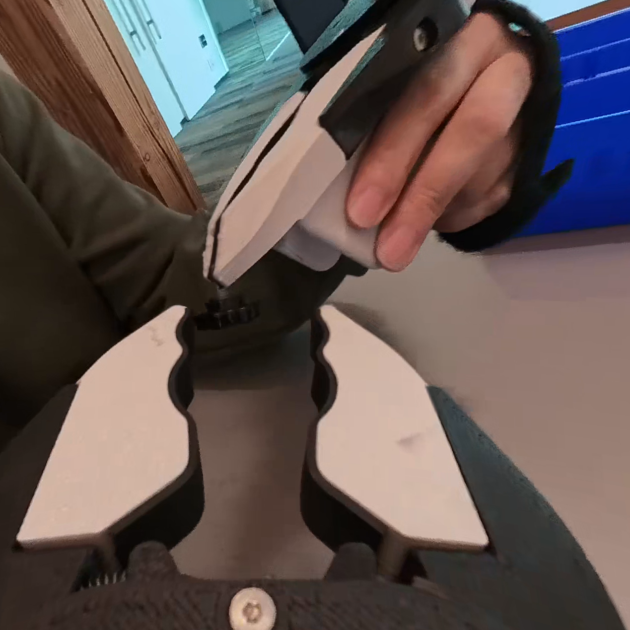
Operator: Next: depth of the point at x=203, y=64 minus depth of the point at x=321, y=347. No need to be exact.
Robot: Estimated 452 centimetres.
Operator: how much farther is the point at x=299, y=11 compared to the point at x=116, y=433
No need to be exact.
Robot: About 111 centimetres further away.
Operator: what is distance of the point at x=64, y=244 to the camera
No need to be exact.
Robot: 30 centimetres or so.
